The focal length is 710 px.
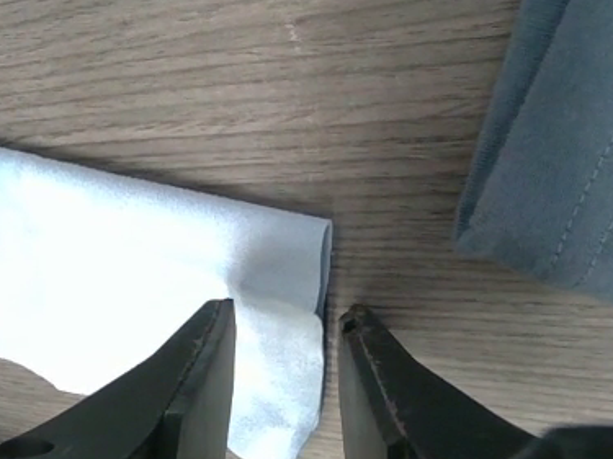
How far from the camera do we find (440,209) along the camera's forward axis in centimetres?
13.1

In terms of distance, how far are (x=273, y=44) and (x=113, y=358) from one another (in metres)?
0.10

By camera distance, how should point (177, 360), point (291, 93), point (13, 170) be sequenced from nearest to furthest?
point (177, 360) → point (291, 93) → point (13, 170)

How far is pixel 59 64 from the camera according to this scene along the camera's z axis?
5.91 inches

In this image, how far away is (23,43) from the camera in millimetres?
151

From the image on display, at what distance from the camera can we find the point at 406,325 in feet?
0.48

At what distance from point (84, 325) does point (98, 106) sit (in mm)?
63

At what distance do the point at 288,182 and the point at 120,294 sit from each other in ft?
0.19

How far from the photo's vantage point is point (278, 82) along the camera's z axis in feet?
0.43

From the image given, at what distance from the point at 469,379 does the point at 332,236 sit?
41mm

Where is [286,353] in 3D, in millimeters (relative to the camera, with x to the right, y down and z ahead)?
(-4, 28, 158)

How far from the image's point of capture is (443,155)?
0.413ft

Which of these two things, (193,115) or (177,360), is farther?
(193,115)

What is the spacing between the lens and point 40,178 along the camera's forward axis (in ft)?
0.54

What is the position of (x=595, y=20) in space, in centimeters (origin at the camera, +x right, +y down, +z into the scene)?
(4.2, -3.0, 10.3)

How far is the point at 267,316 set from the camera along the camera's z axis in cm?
15.5

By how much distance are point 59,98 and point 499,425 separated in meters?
0.12

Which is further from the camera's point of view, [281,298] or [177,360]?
[281,298]

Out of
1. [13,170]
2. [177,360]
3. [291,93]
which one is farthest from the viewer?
[13,170]

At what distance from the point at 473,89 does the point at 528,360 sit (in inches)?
2.16

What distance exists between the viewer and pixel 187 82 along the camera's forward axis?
14.0 cm

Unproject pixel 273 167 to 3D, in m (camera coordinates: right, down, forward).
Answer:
(-0.007, -0.012, 0.141)
